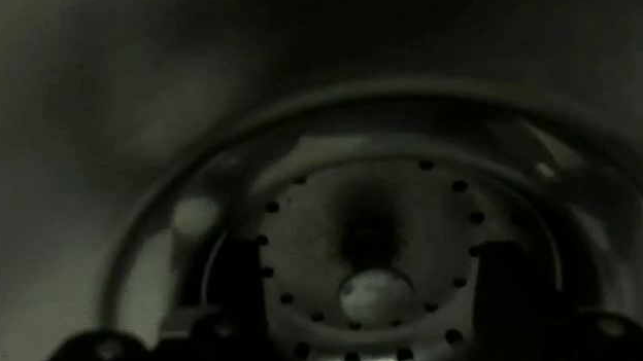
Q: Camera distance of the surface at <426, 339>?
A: 16.6 cm
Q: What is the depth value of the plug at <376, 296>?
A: 15.9 cm
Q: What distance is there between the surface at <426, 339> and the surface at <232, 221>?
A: 5.4 cm
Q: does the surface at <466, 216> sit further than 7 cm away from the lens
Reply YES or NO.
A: YES
